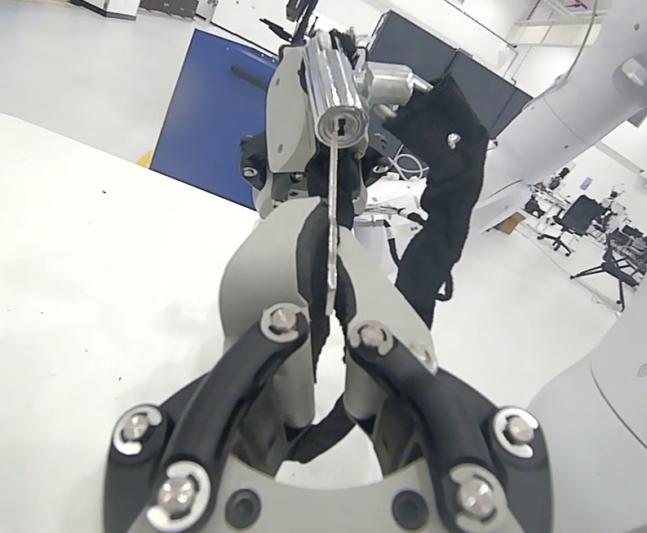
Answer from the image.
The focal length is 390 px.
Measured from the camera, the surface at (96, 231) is 18.2 in away.
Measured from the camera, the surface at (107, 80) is 114.5 in away.
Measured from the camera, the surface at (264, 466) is 3.5 in away.
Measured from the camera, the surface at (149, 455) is 2.8 in away.
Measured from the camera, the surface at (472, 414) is 3.1 in away.
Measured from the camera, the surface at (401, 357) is 3.4 in away.
